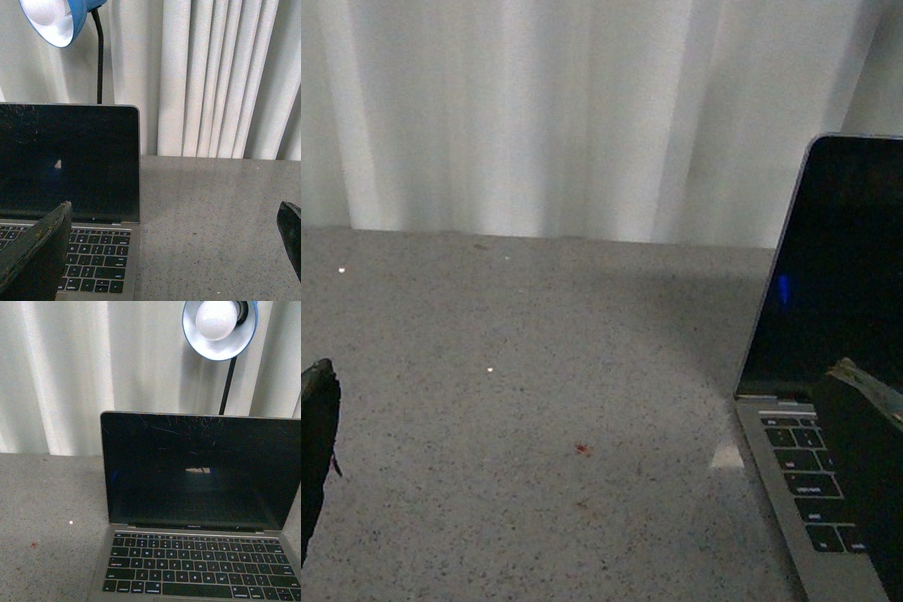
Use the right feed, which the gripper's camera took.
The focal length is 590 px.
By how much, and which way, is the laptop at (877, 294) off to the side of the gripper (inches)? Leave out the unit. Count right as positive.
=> 8.7
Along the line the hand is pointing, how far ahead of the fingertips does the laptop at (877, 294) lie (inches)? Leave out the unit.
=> 9.4
